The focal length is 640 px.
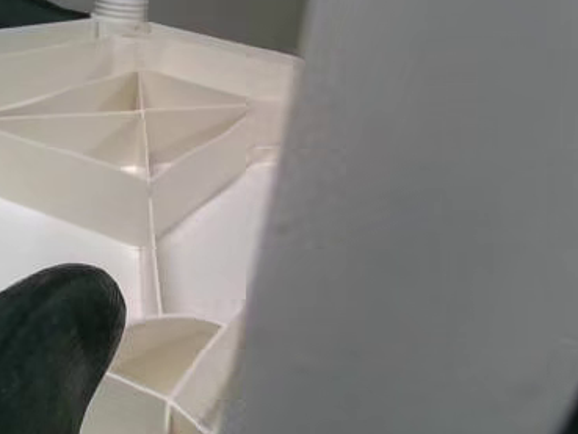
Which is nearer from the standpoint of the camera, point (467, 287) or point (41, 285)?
point (467, 287)

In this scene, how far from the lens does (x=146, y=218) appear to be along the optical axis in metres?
0.268

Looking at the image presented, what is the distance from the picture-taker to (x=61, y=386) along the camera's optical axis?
0.077 m

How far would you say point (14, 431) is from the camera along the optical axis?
6.5 centimetres

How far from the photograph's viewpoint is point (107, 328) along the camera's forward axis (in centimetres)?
9.4

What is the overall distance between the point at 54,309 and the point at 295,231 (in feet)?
0.118

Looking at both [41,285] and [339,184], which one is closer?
[339,184]

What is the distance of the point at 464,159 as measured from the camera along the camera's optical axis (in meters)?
0.056

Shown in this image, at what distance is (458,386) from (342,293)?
0.045 feet

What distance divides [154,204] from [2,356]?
0.212m

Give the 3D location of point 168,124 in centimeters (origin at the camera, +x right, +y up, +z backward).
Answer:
(-7.4, 5.6, -38.4)

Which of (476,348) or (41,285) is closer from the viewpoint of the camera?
(476,348)

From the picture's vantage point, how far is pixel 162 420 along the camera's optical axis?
13.2 centimetres

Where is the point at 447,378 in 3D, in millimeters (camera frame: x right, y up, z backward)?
(14, -15, -59)

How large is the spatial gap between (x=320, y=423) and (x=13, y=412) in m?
0.032

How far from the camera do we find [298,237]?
0.199 ft

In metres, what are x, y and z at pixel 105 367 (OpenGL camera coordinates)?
(-0.028, -0.023, -0.095)

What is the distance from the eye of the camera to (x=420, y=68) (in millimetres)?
55

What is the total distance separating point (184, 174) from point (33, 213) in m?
0.072

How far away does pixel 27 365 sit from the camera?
0.069 meters
